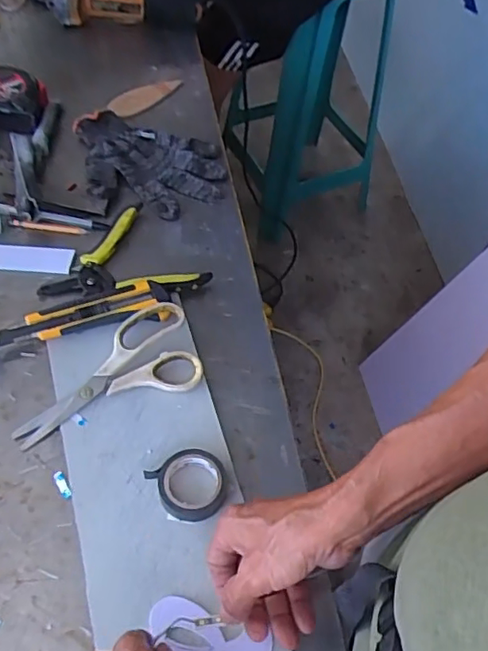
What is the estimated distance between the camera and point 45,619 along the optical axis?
0.431 meters

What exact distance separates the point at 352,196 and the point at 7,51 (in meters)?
1.105

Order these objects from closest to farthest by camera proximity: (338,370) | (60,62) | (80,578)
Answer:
(80,578), (60,62), (338,370)

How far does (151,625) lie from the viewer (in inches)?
16.83

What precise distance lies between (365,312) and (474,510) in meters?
1.302

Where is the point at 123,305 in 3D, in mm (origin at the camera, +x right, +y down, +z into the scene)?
(-119, -20, 578)

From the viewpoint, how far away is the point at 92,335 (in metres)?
0.567

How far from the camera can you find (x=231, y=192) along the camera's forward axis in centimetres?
71.4

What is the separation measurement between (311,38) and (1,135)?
868mm

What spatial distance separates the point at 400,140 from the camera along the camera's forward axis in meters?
1.786

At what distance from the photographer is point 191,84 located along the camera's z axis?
82.1 cm

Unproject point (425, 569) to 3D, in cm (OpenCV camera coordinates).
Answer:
(9.2, 12.4, 28.4)

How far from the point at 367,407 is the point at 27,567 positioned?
3.483ft

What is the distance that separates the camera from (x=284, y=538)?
369 mm

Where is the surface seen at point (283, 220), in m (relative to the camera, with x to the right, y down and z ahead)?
(0.108, -0.286, 1.594)

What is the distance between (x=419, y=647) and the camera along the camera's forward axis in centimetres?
26.1

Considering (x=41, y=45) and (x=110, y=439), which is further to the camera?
(x=41, y=45)

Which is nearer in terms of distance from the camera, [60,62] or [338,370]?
[60,62]

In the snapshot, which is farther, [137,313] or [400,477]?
[137,313]

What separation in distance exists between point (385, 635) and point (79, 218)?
52.7cm

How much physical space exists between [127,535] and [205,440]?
10.6 centimetres

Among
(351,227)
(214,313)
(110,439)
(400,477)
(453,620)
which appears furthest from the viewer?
(351,227)

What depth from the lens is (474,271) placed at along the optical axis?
1.153 metres
